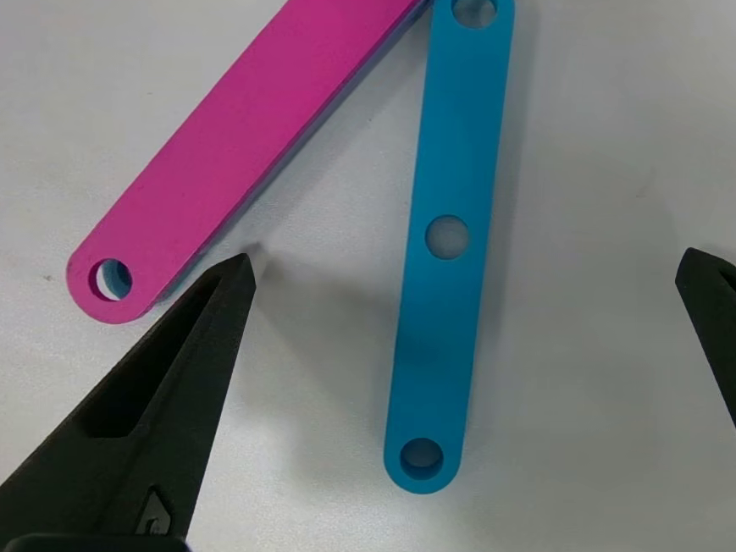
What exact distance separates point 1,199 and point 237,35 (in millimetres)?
70

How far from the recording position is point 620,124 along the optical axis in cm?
12.6

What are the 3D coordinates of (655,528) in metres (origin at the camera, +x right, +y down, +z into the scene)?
(0.072, 0.063, 0.128)

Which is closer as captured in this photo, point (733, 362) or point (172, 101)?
point (733, 362)

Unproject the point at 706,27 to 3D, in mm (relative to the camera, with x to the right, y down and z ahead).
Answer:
(80, -59, 124)

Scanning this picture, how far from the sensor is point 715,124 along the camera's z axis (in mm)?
124

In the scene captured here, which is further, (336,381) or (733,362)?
(336,381)

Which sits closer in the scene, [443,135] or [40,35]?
[443,135]

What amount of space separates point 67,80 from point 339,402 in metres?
0.10

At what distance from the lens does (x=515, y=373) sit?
13.1cm

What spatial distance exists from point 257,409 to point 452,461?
0.05 metres

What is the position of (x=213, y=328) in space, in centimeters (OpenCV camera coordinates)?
(-2.8, 1.0, 10.4)

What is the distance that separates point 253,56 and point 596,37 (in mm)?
78

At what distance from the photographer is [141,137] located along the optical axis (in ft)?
0.46

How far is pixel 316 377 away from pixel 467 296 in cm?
4.3

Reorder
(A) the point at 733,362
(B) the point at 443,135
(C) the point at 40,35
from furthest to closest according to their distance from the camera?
(C) the point at 40,35 → (B) the point at 443,135 → (A) the point at 733,362

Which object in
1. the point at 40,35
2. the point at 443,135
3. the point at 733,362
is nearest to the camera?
the point at 733,362

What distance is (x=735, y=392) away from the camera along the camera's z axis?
9.4 cm

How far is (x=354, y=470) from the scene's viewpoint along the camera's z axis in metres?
0.14

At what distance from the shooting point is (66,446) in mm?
78

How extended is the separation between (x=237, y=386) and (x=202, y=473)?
0.04m

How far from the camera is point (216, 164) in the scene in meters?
0.12

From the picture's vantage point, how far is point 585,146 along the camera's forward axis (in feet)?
0.42
